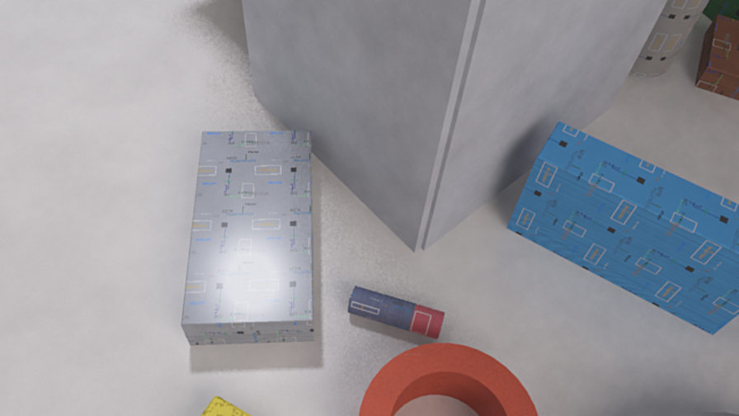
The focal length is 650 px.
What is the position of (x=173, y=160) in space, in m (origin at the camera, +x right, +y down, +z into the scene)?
(-0.171, -0.041, 0.564)

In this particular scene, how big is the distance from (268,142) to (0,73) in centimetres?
28.4

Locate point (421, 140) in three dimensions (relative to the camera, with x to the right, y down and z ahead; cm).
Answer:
(3.4, -4.4, 42.5)

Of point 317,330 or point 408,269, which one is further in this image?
point 408,269

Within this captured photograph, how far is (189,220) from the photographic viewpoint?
531 millimetres

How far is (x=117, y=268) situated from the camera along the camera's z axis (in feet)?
1.650

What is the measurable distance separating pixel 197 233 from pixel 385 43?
7.93 inches

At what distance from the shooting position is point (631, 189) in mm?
452

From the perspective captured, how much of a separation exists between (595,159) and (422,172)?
12.7 centimetres

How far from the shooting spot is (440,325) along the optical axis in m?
0.470

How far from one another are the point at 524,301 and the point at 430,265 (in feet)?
0.255

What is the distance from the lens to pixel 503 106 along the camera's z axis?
43.5 centimetres

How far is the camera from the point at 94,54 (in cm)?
63.1

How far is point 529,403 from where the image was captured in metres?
0.413

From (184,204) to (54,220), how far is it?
10.3cm

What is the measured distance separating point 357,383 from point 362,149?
174 millimetres

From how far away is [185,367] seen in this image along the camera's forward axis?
462mm

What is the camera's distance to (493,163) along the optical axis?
0.501m

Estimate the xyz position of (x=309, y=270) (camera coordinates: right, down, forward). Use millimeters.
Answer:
(-43, 45, 470)
